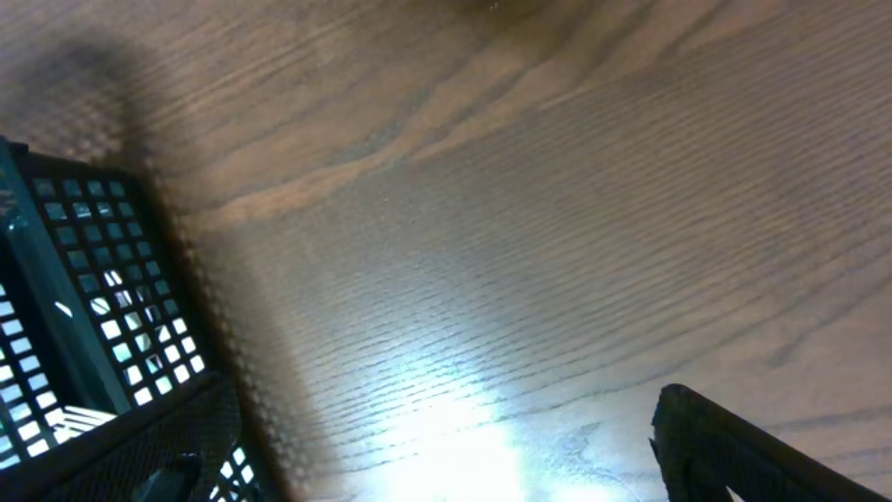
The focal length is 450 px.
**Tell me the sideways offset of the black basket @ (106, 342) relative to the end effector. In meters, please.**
I'd say 0.154 m left.

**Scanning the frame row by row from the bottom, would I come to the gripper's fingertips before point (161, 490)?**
No.

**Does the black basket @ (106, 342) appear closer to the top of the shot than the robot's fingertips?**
Yes.

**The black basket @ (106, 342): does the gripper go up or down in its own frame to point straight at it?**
Go down.

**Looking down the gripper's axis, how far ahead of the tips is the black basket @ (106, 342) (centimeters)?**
Looks like 9.5 cm.

